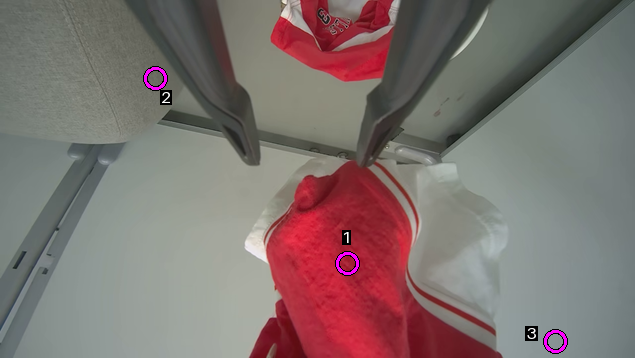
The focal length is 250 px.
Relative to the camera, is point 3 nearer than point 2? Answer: No.
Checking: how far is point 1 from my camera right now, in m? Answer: 0.114m.
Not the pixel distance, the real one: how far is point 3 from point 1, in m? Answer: 0.573m.
